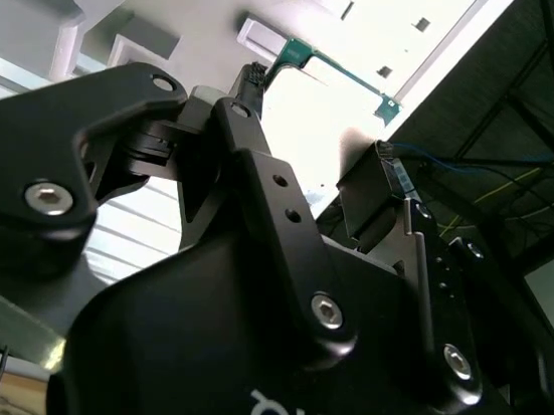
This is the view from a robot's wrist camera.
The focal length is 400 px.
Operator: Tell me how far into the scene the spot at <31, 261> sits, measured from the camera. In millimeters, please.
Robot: 61 mm
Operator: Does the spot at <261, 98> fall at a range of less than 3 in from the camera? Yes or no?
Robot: No
